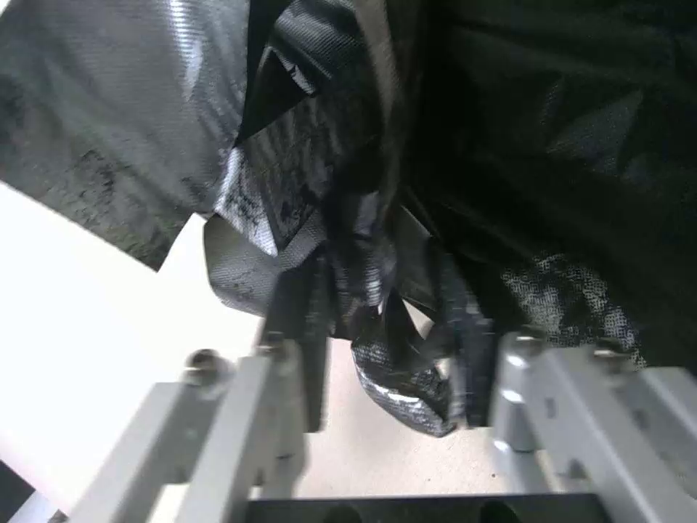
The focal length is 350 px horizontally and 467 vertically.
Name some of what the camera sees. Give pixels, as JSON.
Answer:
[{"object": "trash bag", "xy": [377, 304]}]

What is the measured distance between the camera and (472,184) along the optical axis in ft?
0.537

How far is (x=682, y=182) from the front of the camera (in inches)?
5.25

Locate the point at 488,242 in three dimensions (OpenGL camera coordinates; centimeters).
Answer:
(6.6, 0.6, -16.5)

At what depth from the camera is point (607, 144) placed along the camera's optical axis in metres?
0.139

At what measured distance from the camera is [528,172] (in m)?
0.152

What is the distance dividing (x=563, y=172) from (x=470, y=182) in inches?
1.49

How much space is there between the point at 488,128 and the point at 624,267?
74mm

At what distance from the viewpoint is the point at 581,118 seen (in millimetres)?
140

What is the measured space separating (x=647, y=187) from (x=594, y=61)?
0.142 feet

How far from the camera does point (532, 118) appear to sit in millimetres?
146

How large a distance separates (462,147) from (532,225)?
0.042 meters

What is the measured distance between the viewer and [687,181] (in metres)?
0.133

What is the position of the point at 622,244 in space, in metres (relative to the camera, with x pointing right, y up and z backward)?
(0.116, 0.005, -0.147)

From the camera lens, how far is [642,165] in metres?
0.136
